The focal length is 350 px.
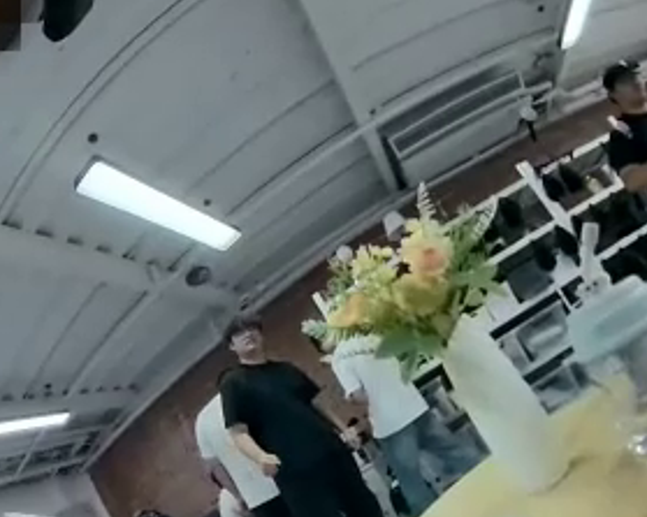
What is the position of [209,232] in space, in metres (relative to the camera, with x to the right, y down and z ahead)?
(-0.778, -0.189, 2.570)

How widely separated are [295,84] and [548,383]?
2.75m

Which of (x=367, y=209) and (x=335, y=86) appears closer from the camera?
(x=335, y=86)

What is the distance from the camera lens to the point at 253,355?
195.9cm

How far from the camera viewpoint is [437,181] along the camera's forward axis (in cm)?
350.0

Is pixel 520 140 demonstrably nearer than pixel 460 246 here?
No

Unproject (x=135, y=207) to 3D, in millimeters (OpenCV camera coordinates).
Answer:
(-1055, -320, 2069)

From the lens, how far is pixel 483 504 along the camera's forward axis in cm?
30.7

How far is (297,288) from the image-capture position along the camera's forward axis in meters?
3.81

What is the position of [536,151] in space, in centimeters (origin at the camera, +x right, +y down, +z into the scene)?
(205.1, -122.3, 322.0)

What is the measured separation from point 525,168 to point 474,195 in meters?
0.73

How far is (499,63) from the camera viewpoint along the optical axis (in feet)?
9.18

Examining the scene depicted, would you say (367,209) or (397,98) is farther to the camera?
(367,209)

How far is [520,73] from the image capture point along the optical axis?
3000 mm

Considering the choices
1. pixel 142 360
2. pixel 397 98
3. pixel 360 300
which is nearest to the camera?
pixel 360 300

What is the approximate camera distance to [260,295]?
3.91 meters

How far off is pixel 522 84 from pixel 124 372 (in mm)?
5112

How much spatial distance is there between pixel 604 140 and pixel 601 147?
6.9cm

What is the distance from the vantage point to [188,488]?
3742 mm

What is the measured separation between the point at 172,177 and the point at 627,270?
340.8 cm

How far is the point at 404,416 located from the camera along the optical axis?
1789 millimetres

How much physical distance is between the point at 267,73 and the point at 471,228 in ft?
7.52

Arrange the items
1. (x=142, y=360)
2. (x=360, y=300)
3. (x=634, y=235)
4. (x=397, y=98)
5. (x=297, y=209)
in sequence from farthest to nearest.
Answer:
(x=142, y=360) > (x=297, y=209) > (x=397, y=98) > (x=634, y=235) > (x=360, y=300)
